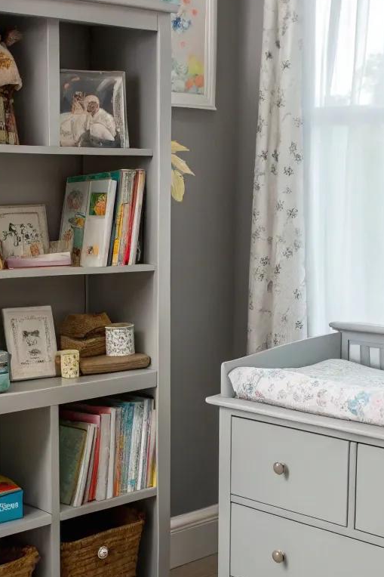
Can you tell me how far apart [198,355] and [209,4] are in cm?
116

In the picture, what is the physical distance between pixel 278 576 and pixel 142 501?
26.6 inches

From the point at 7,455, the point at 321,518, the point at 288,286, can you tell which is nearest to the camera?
the point at 321,518

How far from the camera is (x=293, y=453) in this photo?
7.73ft

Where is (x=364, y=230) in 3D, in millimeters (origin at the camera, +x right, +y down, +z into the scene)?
(516, -172, 3079)

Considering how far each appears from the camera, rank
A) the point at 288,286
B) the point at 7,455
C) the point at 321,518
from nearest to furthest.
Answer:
the point at 321,518, the point at 7,455, the point at 288,286

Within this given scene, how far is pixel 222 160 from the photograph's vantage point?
3.52 meters

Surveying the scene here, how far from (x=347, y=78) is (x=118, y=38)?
697mm

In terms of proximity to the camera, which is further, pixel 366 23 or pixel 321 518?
pixel 366 23

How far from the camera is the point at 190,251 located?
3.44 meters

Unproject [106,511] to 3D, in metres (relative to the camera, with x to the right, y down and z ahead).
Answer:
(-0.25, 0.65, 2.99)

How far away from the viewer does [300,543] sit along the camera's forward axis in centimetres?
235

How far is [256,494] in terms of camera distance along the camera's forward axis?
8.02 feet

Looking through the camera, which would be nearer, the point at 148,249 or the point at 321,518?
the point at 321,518

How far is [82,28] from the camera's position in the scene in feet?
9.87

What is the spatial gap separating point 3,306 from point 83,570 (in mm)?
749

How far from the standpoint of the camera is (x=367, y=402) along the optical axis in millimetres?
2211

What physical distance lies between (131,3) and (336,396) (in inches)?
46.0

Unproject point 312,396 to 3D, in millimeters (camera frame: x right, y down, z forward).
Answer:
(273, 245, 2323)

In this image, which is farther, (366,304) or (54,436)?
(366,304)

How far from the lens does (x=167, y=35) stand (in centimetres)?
283

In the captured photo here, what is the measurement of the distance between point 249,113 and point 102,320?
1048mm

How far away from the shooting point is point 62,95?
275 centimetres
